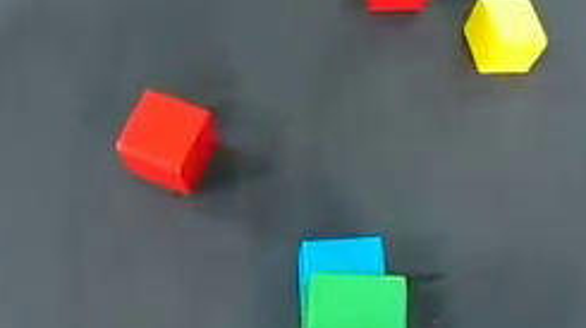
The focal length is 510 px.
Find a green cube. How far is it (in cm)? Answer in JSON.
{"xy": [352, 312], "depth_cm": 14.9}
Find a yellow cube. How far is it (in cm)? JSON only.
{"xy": [505, 37], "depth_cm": 22.2}
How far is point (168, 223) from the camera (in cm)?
21.7
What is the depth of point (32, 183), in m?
0.22
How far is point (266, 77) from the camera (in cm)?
24.2
